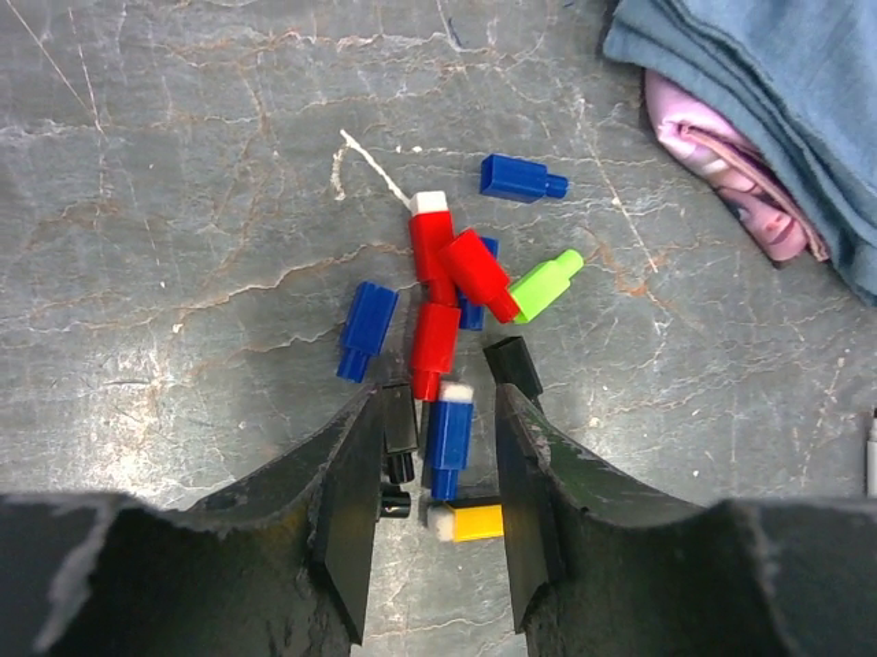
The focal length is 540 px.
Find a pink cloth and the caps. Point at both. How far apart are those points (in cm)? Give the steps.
Pink cloth: at (726, 164), depth ~ 23.2 cm
Caps: at (436, 348), depth ~ 18.3 cm
Offset in the image plane ~ 14.8 cm
Depth offset = 23.2 - 18.3 = 4.9 cm
Distance = sqrt(offset in the image plane**2 + depth offset**2) = sqrt(14.8**2 + 4.9**2) = 15.6 cm
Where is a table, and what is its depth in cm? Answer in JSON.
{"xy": [165, 164], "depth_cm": 16.7}
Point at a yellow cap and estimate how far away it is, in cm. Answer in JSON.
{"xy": [476, 522], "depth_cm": 18.6}
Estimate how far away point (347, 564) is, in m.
0.089
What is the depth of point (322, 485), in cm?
8.2
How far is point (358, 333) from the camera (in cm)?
17.6
